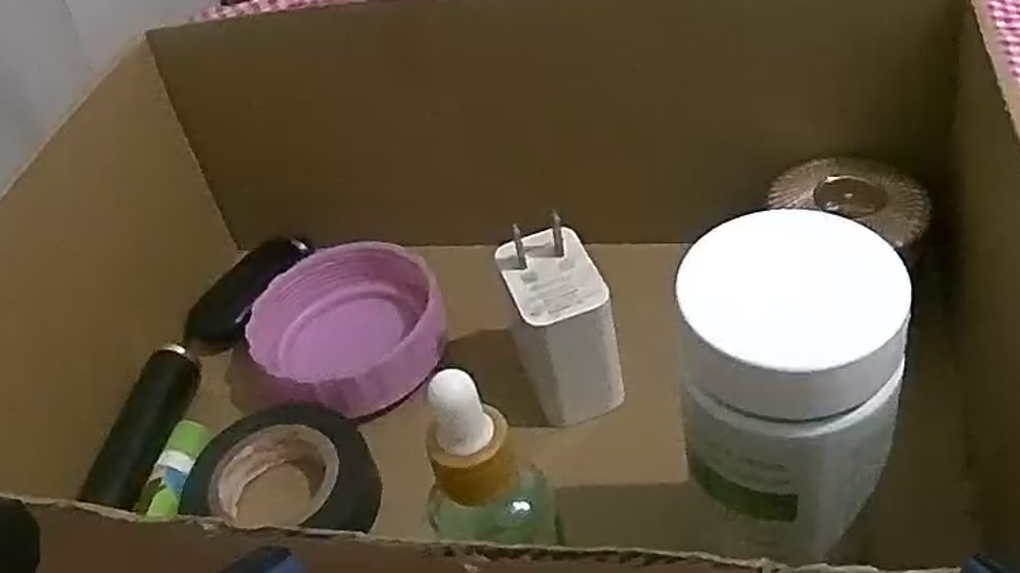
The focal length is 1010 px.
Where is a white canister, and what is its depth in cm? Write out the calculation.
Location: (790, 304)
Edges: (684, 386), (900, 386)
Span in the image = 900 - 684 = 216 px
Physical span ≈ 4.7 cm
Depth = focal length * physical span / span in the image = 1010 * 4.7 / 216 = 22.0 cm
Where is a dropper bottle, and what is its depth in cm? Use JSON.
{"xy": [488, 494], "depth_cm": 23.3}
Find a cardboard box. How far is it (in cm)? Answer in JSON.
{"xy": [647, 113], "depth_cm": 36.0}
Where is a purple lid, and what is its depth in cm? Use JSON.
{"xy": [352, 328], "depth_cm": 37.0}
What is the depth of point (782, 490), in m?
0.228
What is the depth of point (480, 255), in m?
0.404
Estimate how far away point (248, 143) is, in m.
0.382
